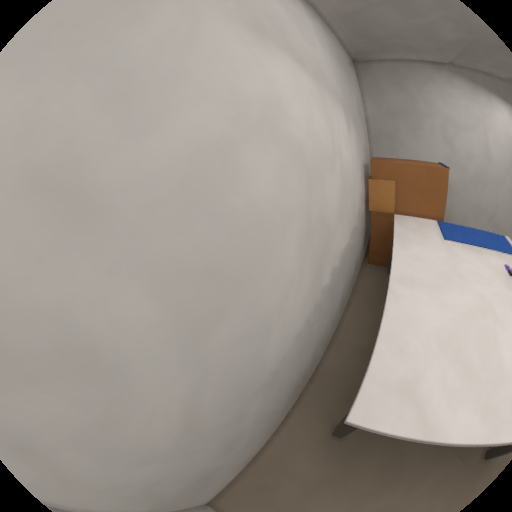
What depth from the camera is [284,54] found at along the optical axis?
0.430 metres

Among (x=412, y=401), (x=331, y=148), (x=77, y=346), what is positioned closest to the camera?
(x=77, y=346)

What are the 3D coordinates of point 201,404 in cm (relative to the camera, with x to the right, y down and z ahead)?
(-14.4, 39.1, 40.3)

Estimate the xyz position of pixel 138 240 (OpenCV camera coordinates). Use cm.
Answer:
(-17.3, -2.3, 25.5)

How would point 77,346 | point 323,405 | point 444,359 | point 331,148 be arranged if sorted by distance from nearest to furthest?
point 77,346 < point 444,359 < point 331,148 < point 323,405

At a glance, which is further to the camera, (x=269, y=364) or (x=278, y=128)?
(x=269, y=364)

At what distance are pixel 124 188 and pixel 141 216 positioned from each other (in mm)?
50

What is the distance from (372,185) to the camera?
1736 millimetres

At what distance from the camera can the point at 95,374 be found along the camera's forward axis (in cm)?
20.1

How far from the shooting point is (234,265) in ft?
1.414

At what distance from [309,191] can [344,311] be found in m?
1.490

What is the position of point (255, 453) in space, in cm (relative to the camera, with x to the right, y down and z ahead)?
(-0.3, 128.7, 82.4)

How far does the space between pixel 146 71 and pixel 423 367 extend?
1214 mm

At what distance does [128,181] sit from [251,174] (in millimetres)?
275

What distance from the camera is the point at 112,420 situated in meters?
0.210

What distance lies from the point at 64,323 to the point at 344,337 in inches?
71.27

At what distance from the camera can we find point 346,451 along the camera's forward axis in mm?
712

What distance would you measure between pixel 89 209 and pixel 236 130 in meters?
0.323

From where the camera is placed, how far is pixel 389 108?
5.429 feet

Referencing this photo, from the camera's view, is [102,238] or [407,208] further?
[407,208]

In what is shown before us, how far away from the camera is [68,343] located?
0.558ft

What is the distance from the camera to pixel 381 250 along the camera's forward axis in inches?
80.70

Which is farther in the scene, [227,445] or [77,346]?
[227,445]
